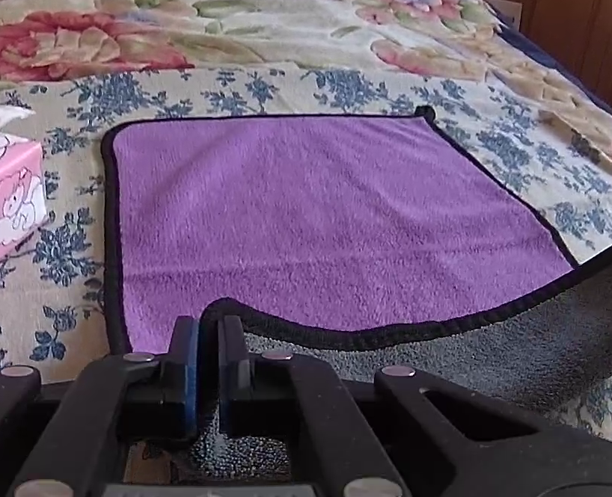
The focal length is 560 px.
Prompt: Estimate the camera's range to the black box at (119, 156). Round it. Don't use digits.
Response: Black box not visible

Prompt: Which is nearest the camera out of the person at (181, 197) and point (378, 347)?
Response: Can't see any person

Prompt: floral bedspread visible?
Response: Yep

